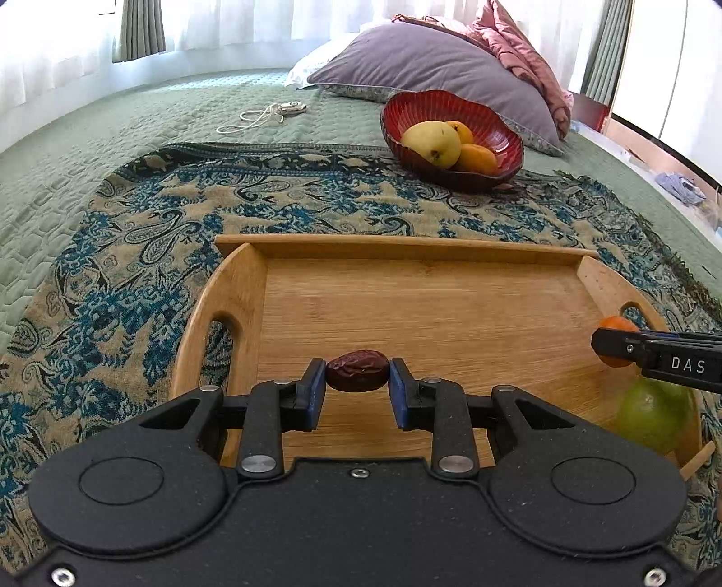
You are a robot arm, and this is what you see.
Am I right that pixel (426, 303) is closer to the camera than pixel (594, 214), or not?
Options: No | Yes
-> Yes
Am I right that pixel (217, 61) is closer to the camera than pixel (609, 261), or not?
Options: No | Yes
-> No
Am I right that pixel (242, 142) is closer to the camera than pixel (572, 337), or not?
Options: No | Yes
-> No
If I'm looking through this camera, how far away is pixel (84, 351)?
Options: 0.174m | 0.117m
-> 0.174m
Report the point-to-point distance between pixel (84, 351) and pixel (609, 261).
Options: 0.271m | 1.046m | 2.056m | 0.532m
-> 0.532m
